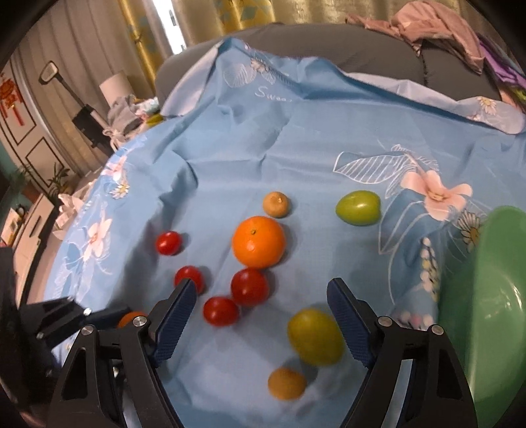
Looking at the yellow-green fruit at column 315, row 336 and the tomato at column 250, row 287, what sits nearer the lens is the yellow-green fruit.
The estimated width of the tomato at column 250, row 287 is 31 mm.
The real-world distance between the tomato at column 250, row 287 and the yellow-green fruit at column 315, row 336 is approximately 62 mm.
